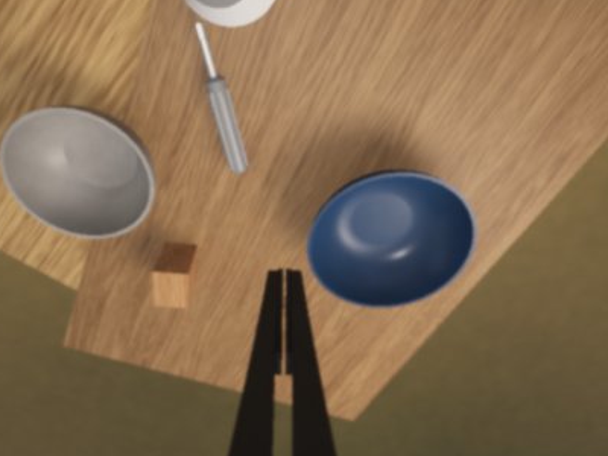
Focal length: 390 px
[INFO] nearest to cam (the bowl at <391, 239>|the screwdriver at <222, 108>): the screwdriver
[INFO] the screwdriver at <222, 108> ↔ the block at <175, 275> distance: 15 centimeters
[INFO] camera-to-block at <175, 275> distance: 33 centimeters
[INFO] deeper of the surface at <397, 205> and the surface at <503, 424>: the surface at <503, 424>
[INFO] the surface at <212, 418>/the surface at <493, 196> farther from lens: the surface at <212, 418>
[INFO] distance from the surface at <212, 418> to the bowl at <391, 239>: 219 centimeters
